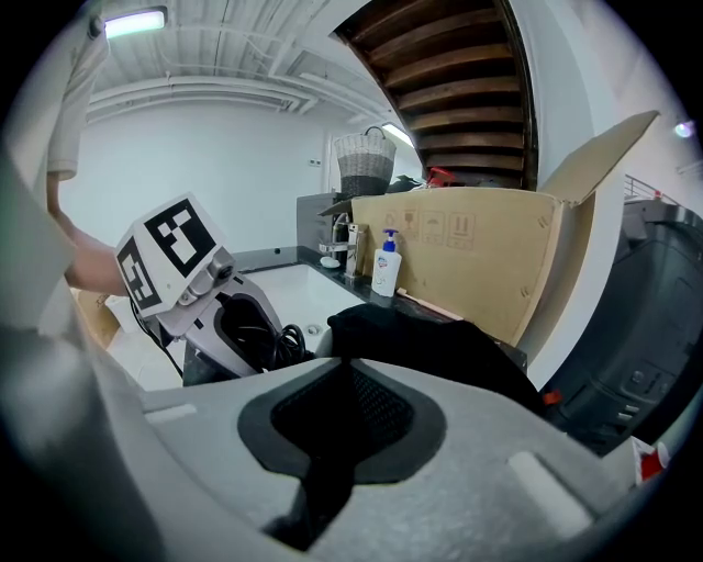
Which of the spot at (303, 126) and the spot at (458, 167) is at the front, depth-wise? Answer: the spot at (458, 167)
I'd like the distance from the camera to the spot at (248, 192). I need it in centimeters. Answer: about 188 cm
Is the spot at (321, 273) at a shallower depth than the spot at (413, 154)? Answer: yes
How much distance separates the camera from the spot at (203, 355) in centimeters? Answer: about 11 cm
depth of the spot at (223, 203)
I need it in centimeters. Answer: about 173 cm
Estimate the real-world distance between the spot at (458, 167) and the spot at (203, 355). I need it in centimeters. Answer: about 252 cm
What is the true 3D distance from the spot at (303, 126) to the spot at (248, 192) in centimeters? Answer: about 130 cm
